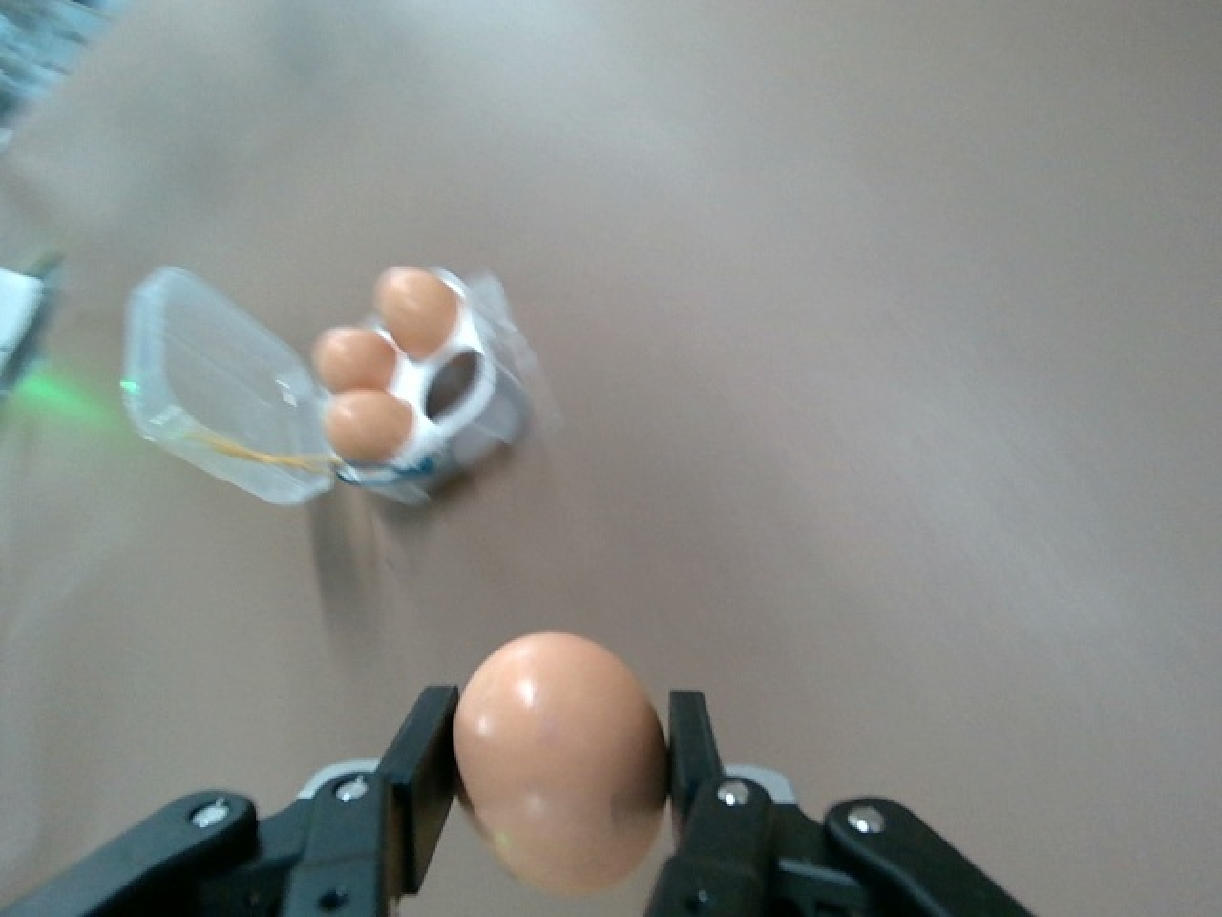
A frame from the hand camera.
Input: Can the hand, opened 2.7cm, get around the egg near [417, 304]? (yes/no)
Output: No
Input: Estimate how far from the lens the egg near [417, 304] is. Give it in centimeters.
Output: Approximately 36.9cm
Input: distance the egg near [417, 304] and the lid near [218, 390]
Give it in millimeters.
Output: Approximately 100mm
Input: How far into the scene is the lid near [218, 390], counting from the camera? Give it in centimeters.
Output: Approximately 33.6cm
